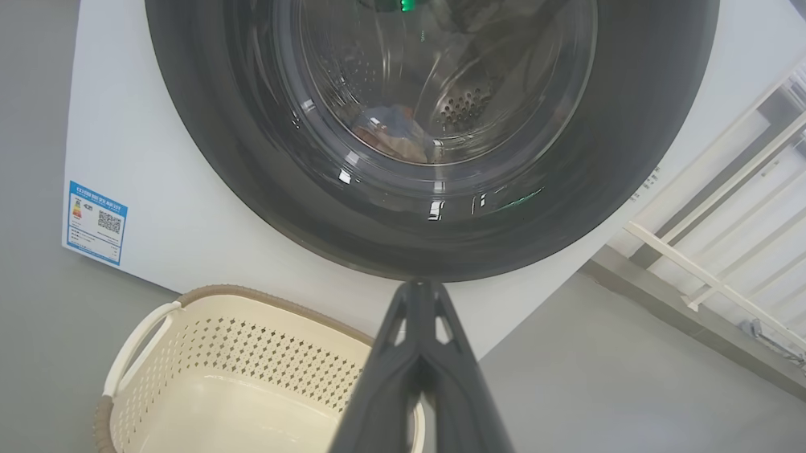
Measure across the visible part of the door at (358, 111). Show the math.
True span ≈ 47.6 cm
Opposite edges: (177, 111), (689, 111)
Span in pixels = 689 - 177 = 512 px
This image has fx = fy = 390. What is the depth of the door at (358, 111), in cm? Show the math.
Distance from the camera = focal length · true span / span in pixels = 390 · 47.6 / 512 = 36.3 cm
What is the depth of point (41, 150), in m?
0.60
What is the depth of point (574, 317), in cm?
123.7
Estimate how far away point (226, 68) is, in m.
0.34
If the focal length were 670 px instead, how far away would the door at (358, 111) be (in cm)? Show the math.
Distance from the camera = focal length · true span / span in pixels = 670 · 47.6 / 512 = 62.3 cm
